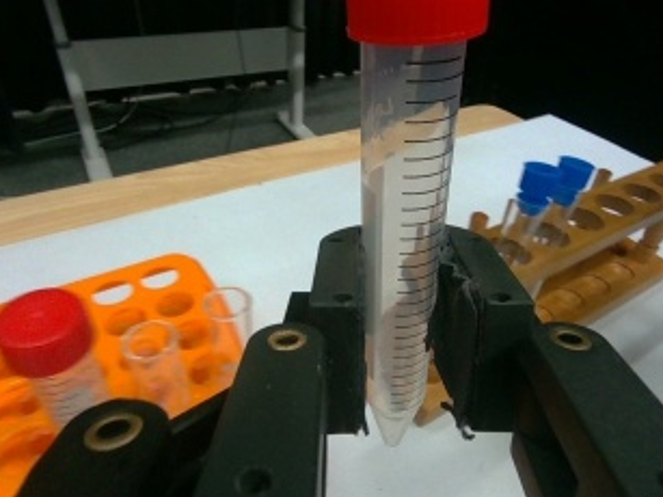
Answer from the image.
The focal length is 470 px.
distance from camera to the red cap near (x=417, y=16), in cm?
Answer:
Estimated at 6.2 centimeters.
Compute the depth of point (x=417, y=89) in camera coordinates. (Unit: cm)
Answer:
The camera is 6.6 centimeters from point (x=417, y=89).
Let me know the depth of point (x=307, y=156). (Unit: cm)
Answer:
About 49.7 centimeters from the camera.
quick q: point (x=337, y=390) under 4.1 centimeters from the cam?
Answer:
no
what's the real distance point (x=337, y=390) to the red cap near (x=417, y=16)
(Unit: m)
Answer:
Roughly 0.058 meters in a straight line.
